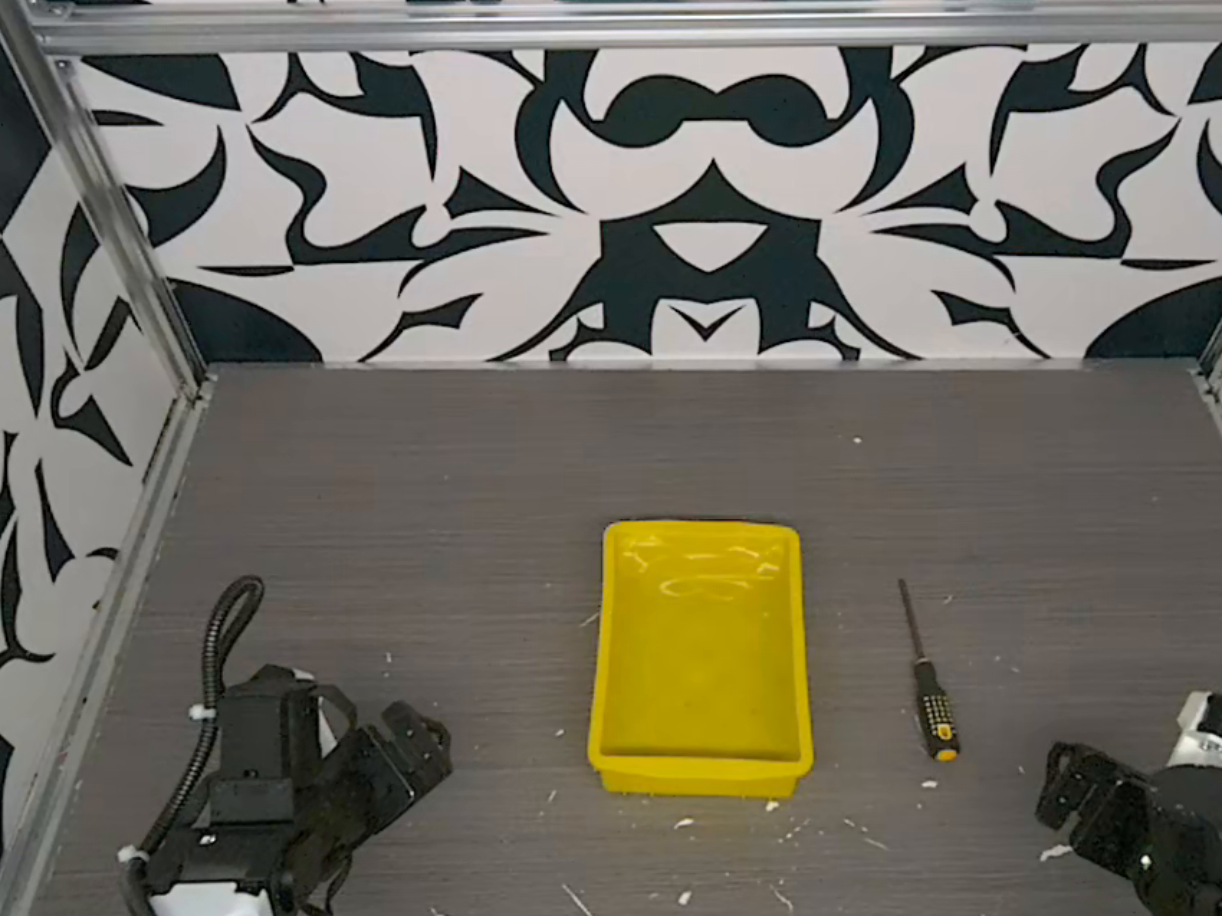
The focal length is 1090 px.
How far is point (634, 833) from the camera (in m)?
0.90
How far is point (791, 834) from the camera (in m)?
0.90
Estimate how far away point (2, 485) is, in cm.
94.9
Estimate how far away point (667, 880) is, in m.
0.87
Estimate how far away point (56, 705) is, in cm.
102.8
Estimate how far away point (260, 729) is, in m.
0.67
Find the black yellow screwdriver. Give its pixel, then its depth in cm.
(939, 719), 93.4 cm
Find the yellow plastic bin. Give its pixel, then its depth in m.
(699, 620), 1.021 m
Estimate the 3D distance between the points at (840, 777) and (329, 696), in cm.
44.8
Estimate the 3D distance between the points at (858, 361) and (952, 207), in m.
0.21
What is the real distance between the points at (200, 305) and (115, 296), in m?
0.09
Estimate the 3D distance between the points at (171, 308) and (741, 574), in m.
0.69
